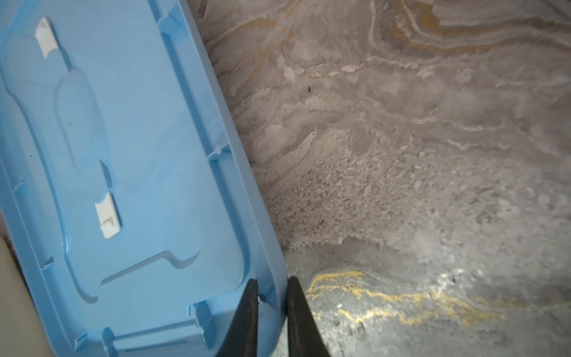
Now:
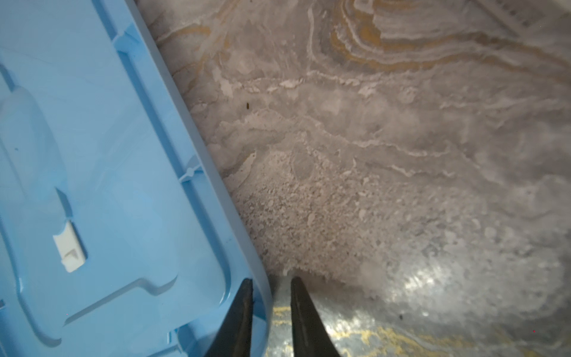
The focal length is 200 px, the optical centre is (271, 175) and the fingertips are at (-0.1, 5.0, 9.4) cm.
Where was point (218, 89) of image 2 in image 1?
[281, 75]
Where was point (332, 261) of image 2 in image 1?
[387, 229]
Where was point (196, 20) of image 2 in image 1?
[262, 14]
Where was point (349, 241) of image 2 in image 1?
[404, 210]
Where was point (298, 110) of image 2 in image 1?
[358, 92]
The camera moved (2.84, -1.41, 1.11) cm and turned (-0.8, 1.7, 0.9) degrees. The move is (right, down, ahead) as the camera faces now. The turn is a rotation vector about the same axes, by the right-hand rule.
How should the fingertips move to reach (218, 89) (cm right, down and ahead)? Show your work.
Same point in image 1: (281, 75)
Lens distortion: small
With the camera's turn undone = (281, 75) rotated by (0.8, -1.7, -0.9) degrees = (274, 71)
Parallax in x = 274 − 218 = 56 px
Pixels from centre = 274 − 271 = 3 px
Depth = (focal length × move right − pixels from centre × move ahead) / parallax = (200 × 2.84 − 3 × 1.11) / 56 = (568 − 3.33) / 56 = 564.67 / 56 = 10.1 cm
Right of the camera ≈ -2.7 cm
Down from the camera ≈ -4.1 cm
Offset = (right, down, depth) − fingertips = (-2.7, -4.1, 10.1) − (-0.1, 5.0, 9.4) = (-2.6, -9.1, 0.7) cm
Between the fingers? no
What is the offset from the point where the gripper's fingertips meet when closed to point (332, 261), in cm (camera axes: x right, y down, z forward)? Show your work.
Same point in image 1: (387, 229)
Lens distortion: small
With the camera's turn undone = (387, 229) rotated by (0.8, -1.7, -0.9) degrees = (380, 223)
Parallax in x = 380 − 332 = 48 px
Pixels from centre = 380 − 271 = 109 px
Depth = (focal length × move right − pixels from centre × move ahead) / parallax = (200 × 2.84 − 109 × 1.11) / 48 = (568 − 120.99) / 48 = 447.01 / 48 = 9.3 cm
Right of the camera ≈ 2.9 cm
Down from the camera ≈ 3.8 cm
Offset = (right, down, depth) − fingertips = (2.9, 3.8, 9.3) − (-0.1, 5.0, 9.4) = (3.0, -1.2, -0.1) cm
Between the fingers? maybe
